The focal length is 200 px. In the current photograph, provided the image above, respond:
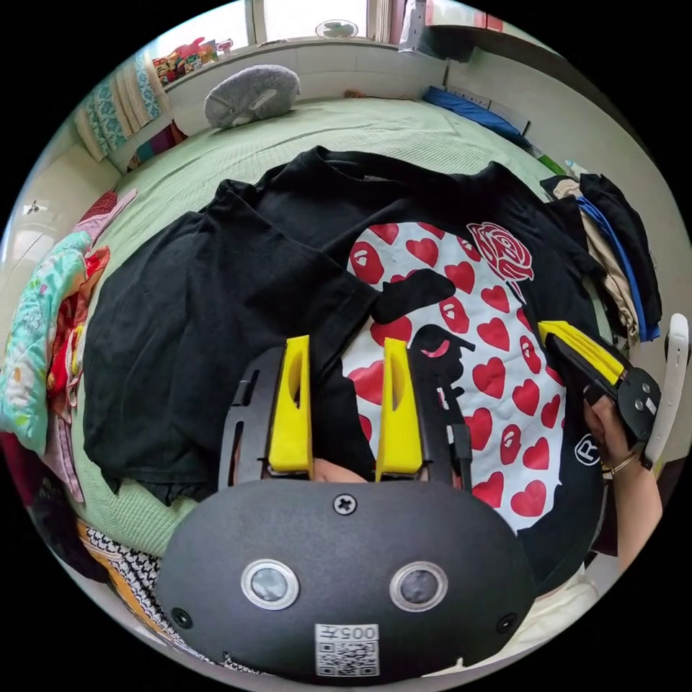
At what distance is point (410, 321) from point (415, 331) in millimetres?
12

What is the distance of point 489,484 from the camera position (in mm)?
167

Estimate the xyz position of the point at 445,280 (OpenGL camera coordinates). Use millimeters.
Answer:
(119, 86, -226)

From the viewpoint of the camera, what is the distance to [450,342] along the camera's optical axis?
205 mm

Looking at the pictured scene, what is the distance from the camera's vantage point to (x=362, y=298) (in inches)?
8.43

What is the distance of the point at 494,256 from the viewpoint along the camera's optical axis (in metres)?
0.235

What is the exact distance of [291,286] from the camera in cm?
21.0

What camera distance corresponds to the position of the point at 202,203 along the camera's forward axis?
0.265 metres

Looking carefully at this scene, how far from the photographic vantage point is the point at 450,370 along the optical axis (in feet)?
0.639

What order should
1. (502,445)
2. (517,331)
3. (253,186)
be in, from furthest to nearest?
(253,186) > (517,331) > (502,445)

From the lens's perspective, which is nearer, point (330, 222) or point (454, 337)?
point (454, 337)

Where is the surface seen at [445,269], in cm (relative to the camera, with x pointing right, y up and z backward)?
(12.1, 10.2, -22.9)

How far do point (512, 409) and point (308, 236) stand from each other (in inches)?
12.69

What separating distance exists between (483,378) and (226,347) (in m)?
0.272

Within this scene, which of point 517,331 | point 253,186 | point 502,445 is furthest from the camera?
point 253,186

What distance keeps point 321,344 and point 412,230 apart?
0.193 meters

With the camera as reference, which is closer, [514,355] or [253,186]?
[514,355]

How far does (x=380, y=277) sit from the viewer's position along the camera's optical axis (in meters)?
0.220

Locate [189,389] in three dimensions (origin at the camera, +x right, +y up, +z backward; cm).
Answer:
(-15.5, -3.8, -15.8)

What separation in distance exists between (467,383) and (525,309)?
5.93 inches

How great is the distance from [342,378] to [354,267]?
0.402ft

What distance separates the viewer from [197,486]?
15.5 centimetres

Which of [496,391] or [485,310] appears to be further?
[485,310]
